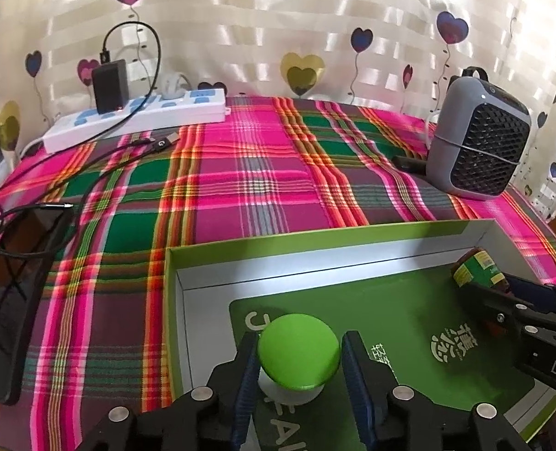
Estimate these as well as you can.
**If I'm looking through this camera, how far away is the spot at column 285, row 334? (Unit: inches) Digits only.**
4

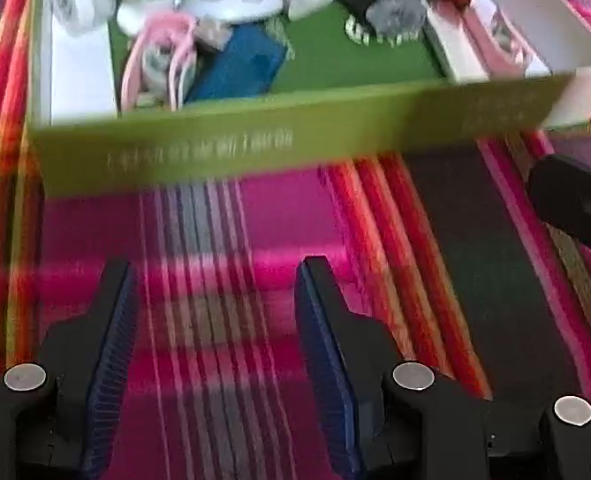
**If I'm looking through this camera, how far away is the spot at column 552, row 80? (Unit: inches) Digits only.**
7

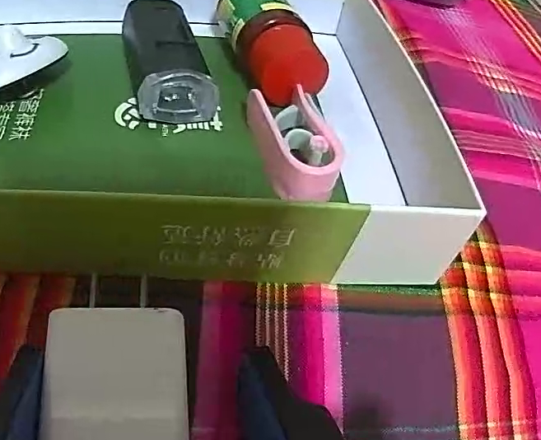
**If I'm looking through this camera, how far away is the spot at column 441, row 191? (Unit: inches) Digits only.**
6

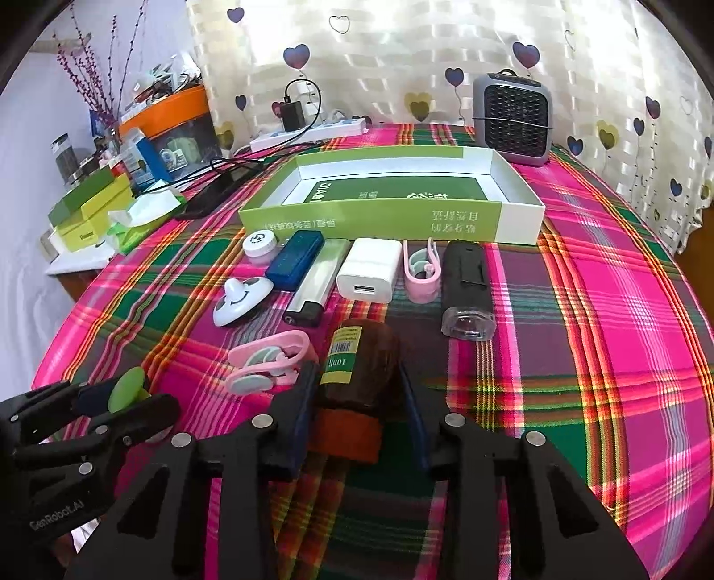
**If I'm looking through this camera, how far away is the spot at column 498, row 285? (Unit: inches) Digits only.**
6

